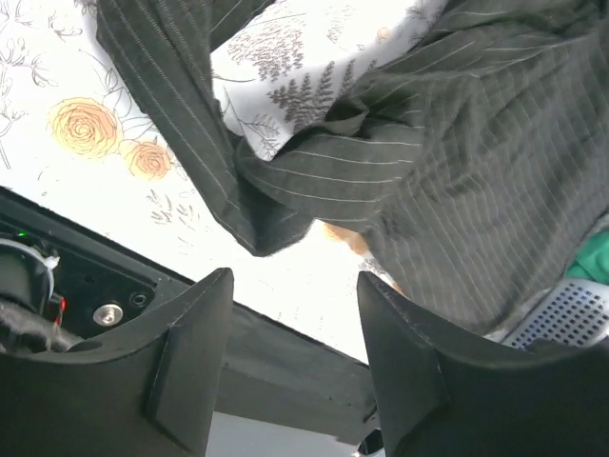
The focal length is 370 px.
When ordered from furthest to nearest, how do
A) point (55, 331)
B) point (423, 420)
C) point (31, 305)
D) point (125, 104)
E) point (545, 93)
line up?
point (545, 93) → point (125, 104) → point (31, 305) → point (55, 331) → point (423, 420)

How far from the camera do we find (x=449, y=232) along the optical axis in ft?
1.360

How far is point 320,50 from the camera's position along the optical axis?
10.34 inches

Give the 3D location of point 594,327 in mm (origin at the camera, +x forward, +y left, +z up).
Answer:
(569, -459, -148)

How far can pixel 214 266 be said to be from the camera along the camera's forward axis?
31.3cm

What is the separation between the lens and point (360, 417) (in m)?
0.556

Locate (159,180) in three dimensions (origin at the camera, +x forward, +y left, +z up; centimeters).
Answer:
(25.8, 9.5, 3.6)

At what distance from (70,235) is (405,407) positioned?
0.245 metres

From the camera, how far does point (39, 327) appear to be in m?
0.164

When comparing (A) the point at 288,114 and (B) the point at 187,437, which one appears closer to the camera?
(B) the point at 187,437

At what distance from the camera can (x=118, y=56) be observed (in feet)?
0.667

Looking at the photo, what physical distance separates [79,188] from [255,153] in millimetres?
120

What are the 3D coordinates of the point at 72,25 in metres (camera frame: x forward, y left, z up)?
(0.197, 0.120, 0.110)

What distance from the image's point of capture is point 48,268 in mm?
242

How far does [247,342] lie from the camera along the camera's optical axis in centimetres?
37.3

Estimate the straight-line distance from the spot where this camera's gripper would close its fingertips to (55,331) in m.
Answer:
0.116

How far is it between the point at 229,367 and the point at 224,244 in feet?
0.483

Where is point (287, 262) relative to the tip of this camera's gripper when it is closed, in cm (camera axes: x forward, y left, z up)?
(19.7, 0.7, -1.0)

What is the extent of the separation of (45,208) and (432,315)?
0.241 m

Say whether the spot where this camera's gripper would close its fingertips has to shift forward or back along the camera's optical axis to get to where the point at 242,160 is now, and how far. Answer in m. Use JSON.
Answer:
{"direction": "forward", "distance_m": 0.089}

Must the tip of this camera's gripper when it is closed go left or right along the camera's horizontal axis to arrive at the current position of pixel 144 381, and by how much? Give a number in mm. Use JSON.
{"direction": "left", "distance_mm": 26}

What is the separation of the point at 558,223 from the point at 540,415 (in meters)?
0.527

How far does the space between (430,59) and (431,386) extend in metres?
0.271

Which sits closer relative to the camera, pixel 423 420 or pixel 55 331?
pixel 423 420

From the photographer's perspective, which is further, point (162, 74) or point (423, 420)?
point (162, 74)

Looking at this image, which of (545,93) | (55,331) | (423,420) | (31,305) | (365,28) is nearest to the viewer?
(423,420)

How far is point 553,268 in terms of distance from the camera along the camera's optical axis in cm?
54.5
